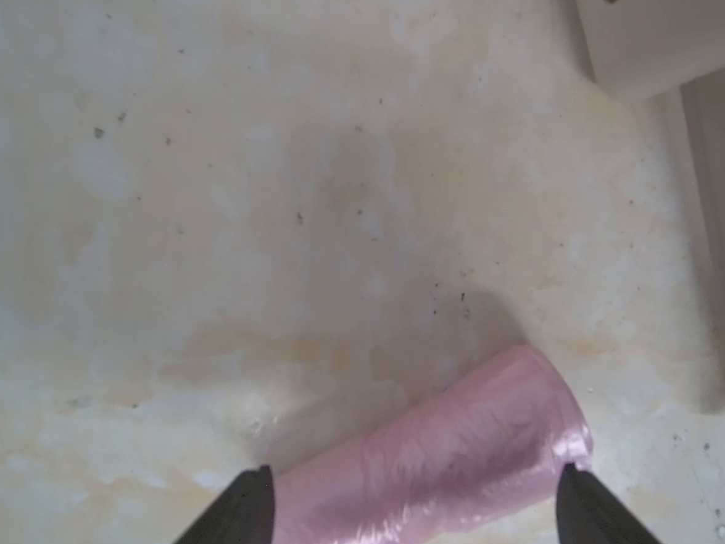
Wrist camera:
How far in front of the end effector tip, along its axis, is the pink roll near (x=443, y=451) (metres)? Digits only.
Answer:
0.013
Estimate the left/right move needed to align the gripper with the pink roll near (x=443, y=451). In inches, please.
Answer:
0.4 right
